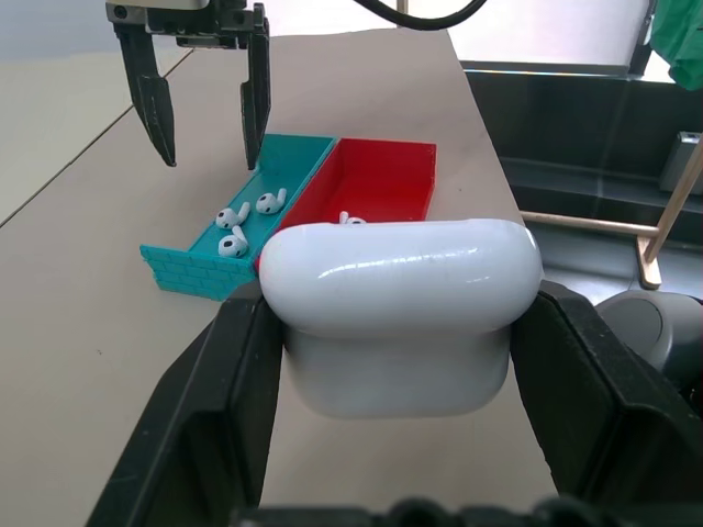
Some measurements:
A straight line from the white case at 401,312 to the surface at 688,189 would be 139 centimetres long.
Comparing the surface at 361,177 and the white case at 401,312, the smaller distance from the camera belongs to the white case at 401,312.
The distance from the surface at 615,489 to the surface at 37,311 is 30 centimetres.
